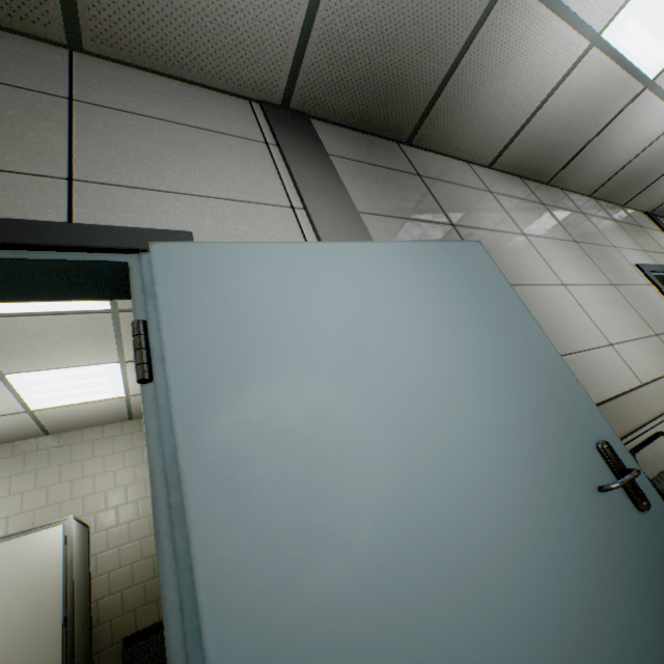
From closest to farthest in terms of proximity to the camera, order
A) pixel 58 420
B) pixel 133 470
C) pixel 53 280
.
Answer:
1. pixel 53 280
2. pixel 58 420
3. pixel 133 470

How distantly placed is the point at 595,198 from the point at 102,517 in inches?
301

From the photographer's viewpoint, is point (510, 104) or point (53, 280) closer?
point (53, 280)

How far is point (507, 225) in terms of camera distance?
2.50m

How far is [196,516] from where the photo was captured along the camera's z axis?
2.23 ft

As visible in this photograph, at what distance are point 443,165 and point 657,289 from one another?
2.48 metres

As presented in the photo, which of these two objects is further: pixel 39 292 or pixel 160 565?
pixel 39 292

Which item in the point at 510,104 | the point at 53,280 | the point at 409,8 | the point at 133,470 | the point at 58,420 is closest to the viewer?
the point at 53,280

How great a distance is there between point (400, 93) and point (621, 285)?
242 centimetres

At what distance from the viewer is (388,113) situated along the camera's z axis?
224 centimetres

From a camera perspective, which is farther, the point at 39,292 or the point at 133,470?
the point at 133,470

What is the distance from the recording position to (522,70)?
2.30 meters

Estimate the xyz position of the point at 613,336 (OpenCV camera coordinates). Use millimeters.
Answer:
(1873, 31, 2207)

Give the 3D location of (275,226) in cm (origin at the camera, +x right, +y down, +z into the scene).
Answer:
(-24, -45, 141)

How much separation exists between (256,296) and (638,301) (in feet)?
10.9

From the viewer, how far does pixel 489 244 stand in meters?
2.19

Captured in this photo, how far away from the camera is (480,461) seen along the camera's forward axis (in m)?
0.97

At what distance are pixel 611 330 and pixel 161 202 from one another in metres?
2.76

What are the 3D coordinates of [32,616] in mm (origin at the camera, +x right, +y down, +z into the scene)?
(-2729, 2597, 3027)

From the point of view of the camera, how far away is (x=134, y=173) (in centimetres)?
125

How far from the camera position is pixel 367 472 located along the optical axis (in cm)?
84

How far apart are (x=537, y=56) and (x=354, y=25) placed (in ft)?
4.57

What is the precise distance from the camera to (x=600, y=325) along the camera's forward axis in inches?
87.3
